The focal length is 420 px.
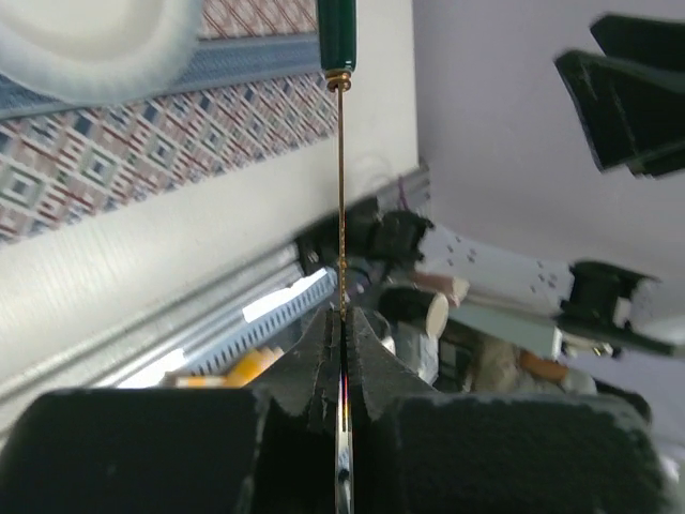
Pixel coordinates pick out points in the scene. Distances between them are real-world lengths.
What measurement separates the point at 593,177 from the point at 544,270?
28.3cm

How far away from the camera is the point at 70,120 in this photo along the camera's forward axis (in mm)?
338

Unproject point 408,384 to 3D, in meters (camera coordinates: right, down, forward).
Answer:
(0.012, 0.023, 0.077)

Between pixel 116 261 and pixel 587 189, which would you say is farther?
pixel 587 189

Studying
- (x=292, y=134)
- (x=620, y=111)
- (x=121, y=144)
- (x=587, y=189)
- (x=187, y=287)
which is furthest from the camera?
(x=587, y=189)

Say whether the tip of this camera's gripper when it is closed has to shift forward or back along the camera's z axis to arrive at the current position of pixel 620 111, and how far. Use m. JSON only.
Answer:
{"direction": "forward", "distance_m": 0.107}

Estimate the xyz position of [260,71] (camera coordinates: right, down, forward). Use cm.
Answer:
(-9.6, -22.0, 48.4)

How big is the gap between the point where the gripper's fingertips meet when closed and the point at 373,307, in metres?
0.65

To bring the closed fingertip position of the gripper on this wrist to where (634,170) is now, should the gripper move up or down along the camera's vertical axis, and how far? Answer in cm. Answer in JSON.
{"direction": "up", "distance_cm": 7.8}

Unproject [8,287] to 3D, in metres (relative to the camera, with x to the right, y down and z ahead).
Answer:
(-0.264, 0.021, 0.327)

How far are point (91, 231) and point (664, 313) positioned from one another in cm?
57.1

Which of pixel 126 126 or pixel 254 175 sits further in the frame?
pixel 254 175

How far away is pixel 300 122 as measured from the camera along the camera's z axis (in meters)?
0.55

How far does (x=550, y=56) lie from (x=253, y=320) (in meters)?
0.62

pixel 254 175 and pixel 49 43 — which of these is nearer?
pixel 49 43

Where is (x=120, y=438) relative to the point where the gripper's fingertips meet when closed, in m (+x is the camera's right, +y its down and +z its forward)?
(-0.017, -0.005, -0.118)

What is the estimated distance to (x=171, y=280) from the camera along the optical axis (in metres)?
0.44

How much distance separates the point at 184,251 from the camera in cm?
44.8

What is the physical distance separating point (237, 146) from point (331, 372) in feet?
1.43

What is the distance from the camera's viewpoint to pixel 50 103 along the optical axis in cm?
32.6

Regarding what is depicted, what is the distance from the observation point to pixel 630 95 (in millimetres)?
250

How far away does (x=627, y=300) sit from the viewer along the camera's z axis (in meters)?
0.49

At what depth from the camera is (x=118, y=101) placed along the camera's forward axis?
0.33 m

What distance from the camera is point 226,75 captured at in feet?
1.47

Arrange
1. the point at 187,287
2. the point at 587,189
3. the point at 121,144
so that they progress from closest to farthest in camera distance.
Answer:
1. the point at 121,144
2. the point at 187,287
3. the point at 587,189

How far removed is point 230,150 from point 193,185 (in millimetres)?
62

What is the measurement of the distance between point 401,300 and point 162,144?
49.8cm
